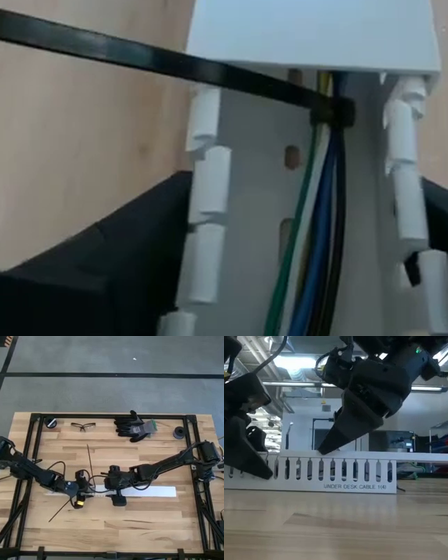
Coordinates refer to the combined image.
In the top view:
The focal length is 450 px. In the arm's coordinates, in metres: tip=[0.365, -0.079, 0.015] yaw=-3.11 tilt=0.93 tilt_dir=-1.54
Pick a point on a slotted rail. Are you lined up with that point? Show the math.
Slotted rail: at (246, 210)
Spot straight below the gripper: (291, 218)
Offset right in the picture ≈ -0.013 m
Offset up in the picture ≈ 0.005 m
Picture right, in the arm's axes = (cos(yaw), sin(yaw)) = (cos(-3.11), sin(-3.11)) = (-1.000, -0.032)
Picture up, in the arm's axes = (-sin(yaw), cos(yaw)) = (0.032, -1.000)
Move = offset right · picture right + offset up · picture up = -0.013 · (-1.000, -0.032) + 0.005 · (0.032, -1.000) = (0.013, -0.005) m
Target = tip + move = (0.365, -0.079) + (0.013, -0.005) = (0.378, -0.084) m
Length of the move = √(0.013² + (-0.005)²) = 0.014 m
Lined up (within 0.02 m)? 0.014 < 0.02, so yes
